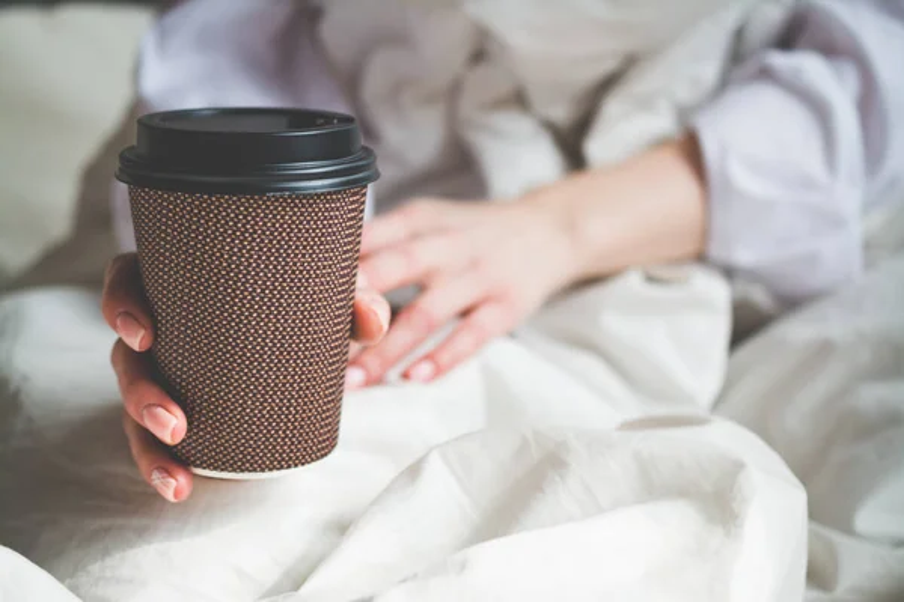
[request] Find out if the black plastic lid at pixel (249, 151) is farther than 40 inches from the camera
Options: Yes | No
[reply] No
[request] Find the distance between point (300, 267) and the camera.
Options: 43 inches | 20 inches | 9 inches
[reply] 20 inches
[request] what is distance of the disposable coffee cup at pixel (249, 274) to the camera
Options: 84 inches | 174 inches | 19 inches | 40 inches
[reply] 19 inches
[request] How far does the disposable coffee cup at pixel (249, 274) sit from the black plastic lid at pixel (249, 151)?
Options: 1 inch | 2 inches
[reply] 2 inches
[request] How far away does point (347, 148) sit from the point where this was shot?
Options: 178 inches | 41 inches | 19 inches | 85 inches
[reply] 19 inches
[request] So how far away from us is point (157, 200) in this picture?
Options: 10 inches | 19 inches | 72 inches | 37 inches
[reply] 19 inches
[request] Could you work out the distance between point (157, 200) and point (300, 267)?
Options: 3 inches | 2 inches
[reply] 2 inches
[request] What's the depth of point (523, 498) in this frame?
Options: 20 inches | 30 inches | 43 inches
[reply] 20 inches
